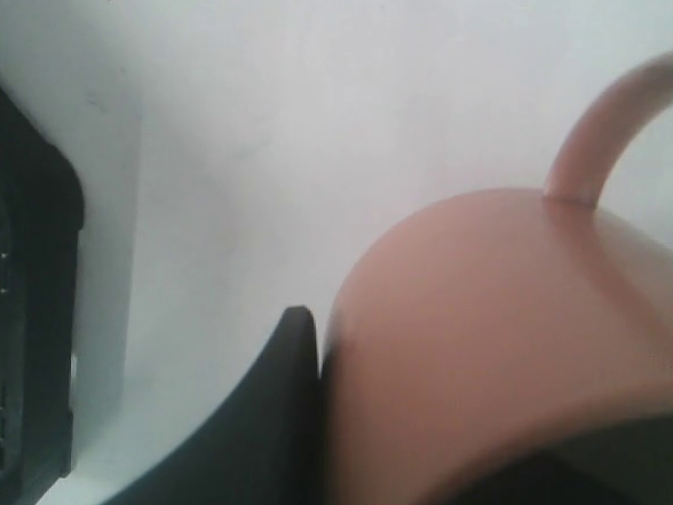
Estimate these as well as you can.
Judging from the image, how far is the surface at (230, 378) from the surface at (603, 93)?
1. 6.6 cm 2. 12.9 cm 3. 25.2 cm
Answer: 2. 12.9 cm
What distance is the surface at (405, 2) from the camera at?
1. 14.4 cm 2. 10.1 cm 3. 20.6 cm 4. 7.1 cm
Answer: 1. 14.4 cm
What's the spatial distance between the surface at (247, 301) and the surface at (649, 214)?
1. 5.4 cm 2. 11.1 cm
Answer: 2. 11.1 cm
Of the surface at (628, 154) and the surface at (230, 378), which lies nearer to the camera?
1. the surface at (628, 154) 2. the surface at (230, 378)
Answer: 1. the surface at (628, 154)
